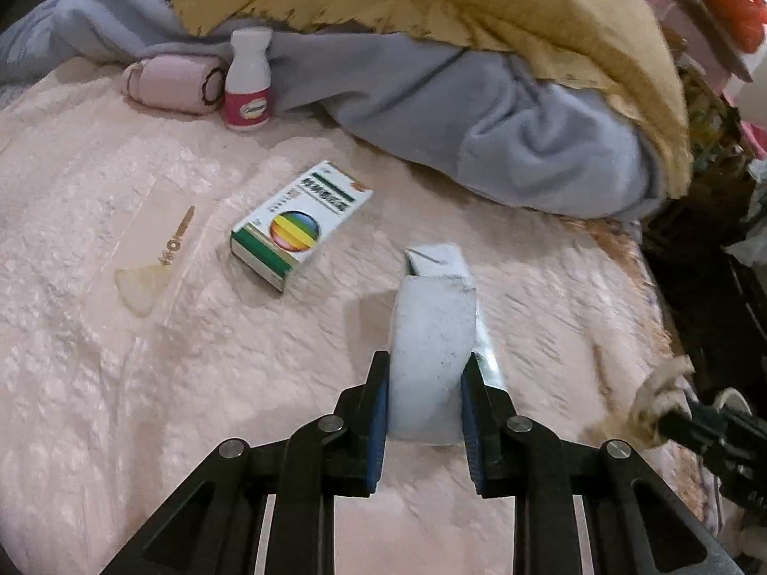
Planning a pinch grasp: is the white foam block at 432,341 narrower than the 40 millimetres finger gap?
Yes.
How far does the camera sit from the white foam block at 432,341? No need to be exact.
Roughly 0.11 metres.
